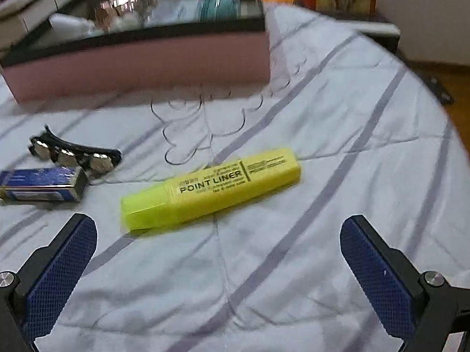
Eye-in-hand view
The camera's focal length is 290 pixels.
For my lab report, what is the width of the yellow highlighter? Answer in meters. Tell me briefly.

Around 0.024m, I'd say.

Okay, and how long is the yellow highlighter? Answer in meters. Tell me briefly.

Approximately 0.100m.

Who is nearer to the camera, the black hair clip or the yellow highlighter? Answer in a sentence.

The closer one is the yellow highlighter.

